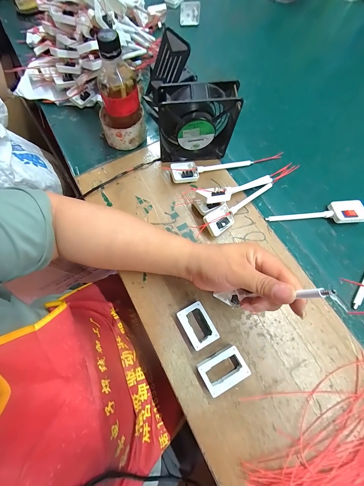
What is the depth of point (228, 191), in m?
0.349
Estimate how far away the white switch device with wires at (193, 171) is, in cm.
38.2
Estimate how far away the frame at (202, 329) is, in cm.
30.1
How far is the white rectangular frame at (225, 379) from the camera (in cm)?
28.3
